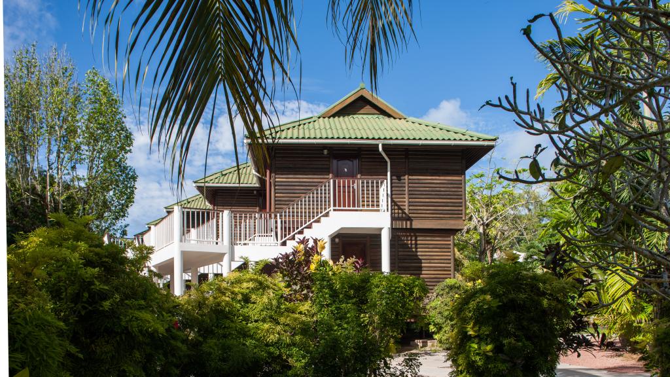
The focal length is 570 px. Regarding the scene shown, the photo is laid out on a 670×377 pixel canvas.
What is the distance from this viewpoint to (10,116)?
22391mm

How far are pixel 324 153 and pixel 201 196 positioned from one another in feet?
31.7

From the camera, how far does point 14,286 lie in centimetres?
358

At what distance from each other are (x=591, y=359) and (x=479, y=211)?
14910mm

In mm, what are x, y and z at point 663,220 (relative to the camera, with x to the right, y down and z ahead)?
(1520, 147, 2635)

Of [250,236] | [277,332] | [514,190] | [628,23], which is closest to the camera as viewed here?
[628,23]

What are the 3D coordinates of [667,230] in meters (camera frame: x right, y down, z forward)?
(1.57, 0.20, 2.68)

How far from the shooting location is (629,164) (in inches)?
155

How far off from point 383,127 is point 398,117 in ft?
4.70

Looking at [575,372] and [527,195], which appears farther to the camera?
[527,195]

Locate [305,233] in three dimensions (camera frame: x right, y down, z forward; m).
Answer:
(-0.76, 1.16, 14.76)

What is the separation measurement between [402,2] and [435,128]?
48.0 ft

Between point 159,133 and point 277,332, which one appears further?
point 277,332

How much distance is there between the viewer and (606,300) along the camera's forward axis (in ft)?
35.5

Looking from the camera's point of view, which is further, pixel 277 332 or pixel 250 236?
pixel 250 236

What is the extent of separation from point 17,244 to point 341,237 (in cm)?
1299

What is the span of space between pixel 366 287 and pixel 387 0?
481cm

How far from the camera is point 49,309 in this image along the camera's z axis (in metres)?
3.95

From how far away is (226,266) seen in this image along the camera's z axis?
1448 centimetres

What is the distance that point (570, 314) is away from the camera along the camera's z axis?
6.48 meters

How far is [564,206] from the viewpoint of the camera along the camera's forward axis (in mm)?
15961

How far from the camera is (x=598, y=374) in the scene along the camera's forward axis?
10.3m

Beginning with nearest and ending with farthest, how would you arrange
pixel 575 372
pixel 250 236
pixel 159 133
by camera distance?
pixel 159 133, pixel 575 372, pixel 250 236
